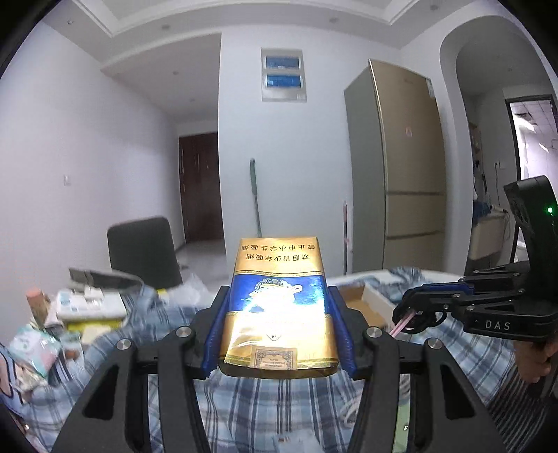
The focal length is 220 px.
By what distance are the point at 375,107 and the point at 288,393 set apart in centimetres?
131.5

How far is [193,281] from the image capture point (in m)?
0.495

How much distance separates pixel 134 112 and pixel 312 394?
311.3 cm

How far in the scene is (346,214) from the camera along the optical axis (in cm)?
123.3

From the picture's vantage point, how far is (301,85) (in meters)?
1.315

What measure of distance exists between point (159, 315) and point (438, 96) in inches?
82.81

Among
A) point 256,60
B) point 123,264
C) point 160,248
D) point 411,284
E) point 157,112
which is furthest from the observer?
point 157,112

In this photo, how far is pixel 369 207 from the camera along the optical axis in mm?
1274

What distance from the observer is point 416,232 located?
3.601 feet

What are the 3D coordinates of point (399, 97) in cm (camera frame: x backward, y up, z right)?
(-91.3, 80.6, 70.3)

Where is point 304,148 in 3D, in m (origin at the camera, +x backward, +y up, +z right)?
(-1.428, 0.617, 0.183)

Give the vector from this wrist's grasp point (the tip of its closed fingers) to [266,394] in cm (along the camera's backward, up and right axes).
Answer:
(-10.1, -18.2, -1.6)

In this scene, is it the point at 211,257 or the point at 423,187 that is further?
the point at 211,257

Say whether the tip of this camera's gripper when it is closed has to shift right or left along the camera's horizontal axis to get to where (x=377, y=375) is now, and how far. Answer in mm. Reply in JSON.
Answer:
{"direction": "right", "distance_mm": 30}

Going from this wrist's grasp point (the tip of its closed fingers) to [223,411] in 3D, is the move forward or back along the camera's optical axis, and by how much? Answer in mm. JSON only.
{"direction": "forward", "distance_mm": 56}

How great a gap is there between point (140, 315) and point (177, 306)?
105mm

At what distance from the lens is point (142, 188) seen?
2423mm

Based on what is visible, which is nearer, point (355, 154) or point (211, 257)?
point (355, 154)

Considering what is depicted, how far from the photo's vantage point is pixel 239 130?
1.356 m

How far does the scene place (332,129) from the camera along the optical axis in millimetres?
1413

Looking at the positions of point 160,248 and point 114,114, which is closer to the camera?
point 160,248

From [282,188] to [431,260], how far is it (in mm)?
1152

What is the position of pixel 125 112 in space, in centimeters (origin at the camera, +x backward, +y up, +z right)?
(-174.7, 146.5, -182.3)

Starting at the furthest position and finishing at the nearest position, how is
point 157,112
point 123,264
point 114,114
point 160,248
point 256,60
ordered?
point 157,112 > point 114,114 > point 256,60 > point 160,248 > point 123,264

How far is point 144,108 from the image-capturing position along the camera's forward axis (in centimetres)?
218.3

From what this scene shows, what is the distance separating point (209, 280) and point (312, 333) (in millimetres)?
2543

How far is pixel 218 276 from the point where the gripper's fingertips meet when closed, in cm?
256.6
